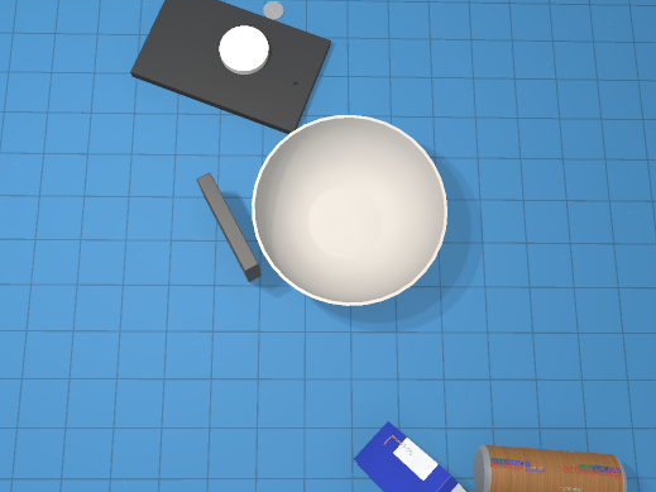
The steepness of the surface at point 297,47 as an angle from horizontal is 0°.
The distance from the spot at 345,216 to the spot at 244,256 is 5 inches.
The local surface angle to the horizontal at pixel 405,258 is 52°.
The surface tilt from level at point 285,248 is 50°.
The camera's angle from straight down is 11°.
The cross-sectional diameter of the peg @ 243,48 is 2 inches.
